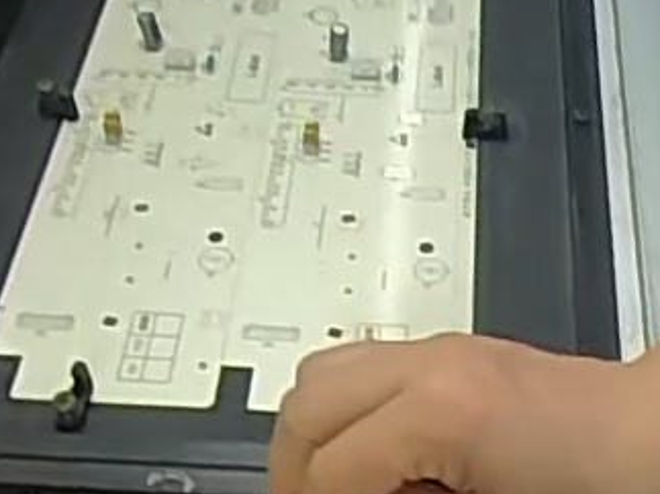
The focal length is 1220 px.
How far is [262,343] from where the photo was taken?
441 millimetres

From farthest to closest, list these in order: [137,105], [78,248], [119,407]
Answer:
[137,105]
[78,248]
[119,407]

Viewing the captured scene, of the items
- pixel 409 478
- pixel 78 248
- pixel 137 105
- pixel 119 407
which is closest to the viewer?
pixel 409 478

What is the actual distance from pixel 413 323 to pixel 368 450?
110 millimetres

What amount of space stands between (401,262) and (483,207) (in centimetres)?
4.6

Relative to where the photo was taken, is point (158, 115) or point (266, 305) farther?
point (158, 115)

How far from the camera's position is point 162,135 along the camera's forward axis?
507mm

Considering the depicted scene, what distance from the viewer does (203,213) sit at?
1.581 feet

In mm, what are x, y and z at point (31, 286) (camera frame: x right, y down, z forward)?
(-107, 14, 455)

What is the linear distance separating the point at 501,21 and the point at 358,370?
24.6cm

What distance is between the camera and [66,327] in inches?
17.62

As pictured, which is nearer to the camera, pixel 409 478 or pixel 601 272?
pixel 409 478

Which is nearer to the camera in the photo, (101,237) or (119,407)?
(119,407)

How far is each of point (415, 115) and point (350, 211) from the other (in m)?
0.060

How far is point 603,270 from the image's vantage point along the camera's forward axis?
1.482 ft

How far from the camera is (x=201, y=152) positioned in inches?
19.74

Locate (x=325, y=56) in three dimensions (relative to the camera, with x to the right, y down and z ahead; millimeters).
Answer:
(-2, -84, 537)

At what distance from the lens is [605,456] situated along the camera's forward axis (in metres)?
0.341

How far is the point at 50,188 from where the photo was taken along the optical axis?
19.25 inches

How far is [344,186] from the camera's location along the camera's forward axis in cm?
48.9

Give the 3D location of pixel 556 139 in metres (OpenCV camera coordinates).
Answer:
(0.094, -0.045, 0.502)

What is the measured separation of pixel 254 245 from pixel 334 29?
0.116m

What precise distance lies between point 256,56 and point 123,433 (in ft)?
0.632
